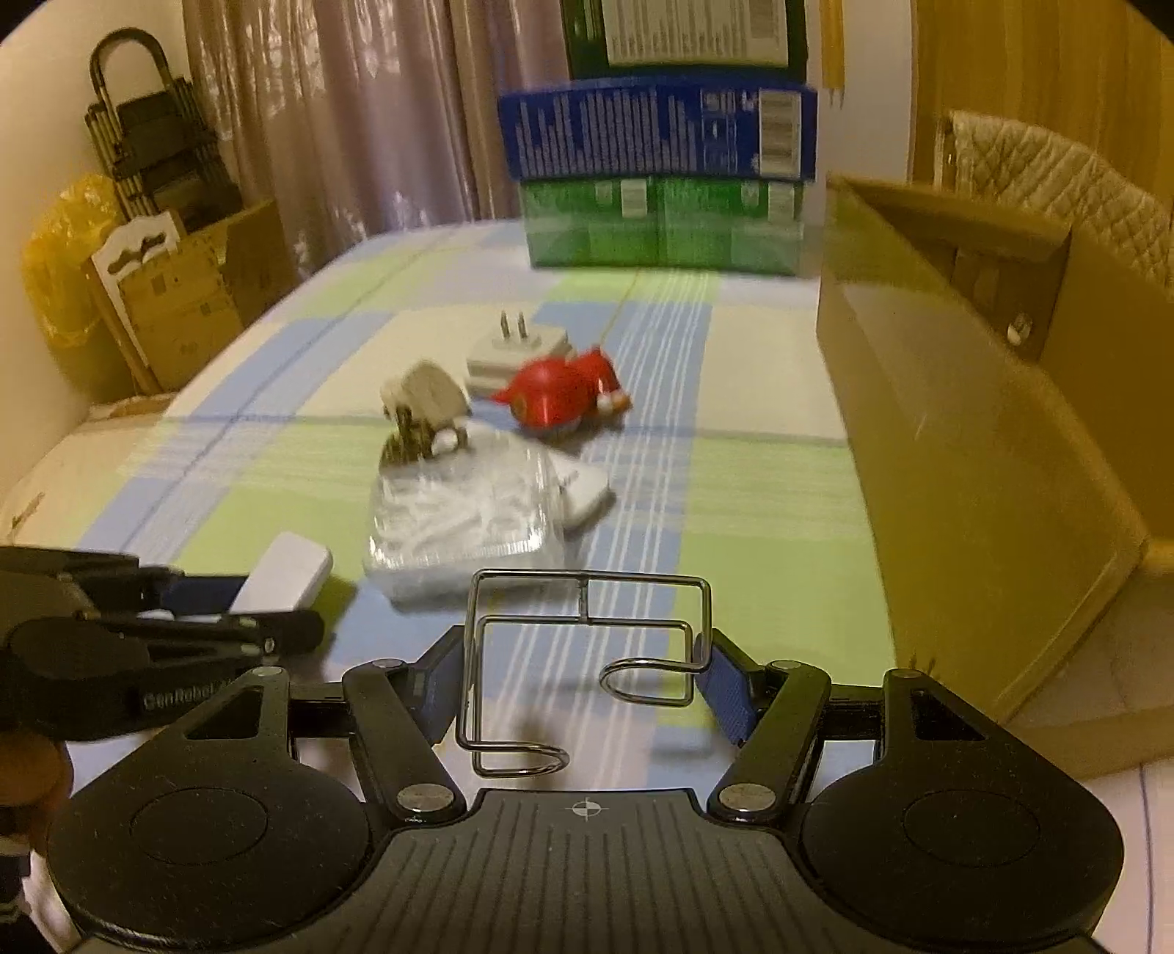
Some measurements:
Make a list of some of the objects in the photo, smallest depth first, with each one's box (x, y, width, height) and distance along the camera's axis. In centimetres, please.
- brown figurine: [379, 404, 90, 66]; 26.6 cm
- red toy: [491, 346, 140, 86]; 29.0 cm
- blue box: [499, 75, 318, 106]; 36.6 cm
- green box: [521, 177, 282, 98]; 42.6 cm
- cardboard box: [658, 178, 145, 97]; 42.6 cm
- cardboard box: [521, 178, 138, 89]; 46.1 cm
- cardboard box: [120, 201, 178, 189]; 94.7 cm

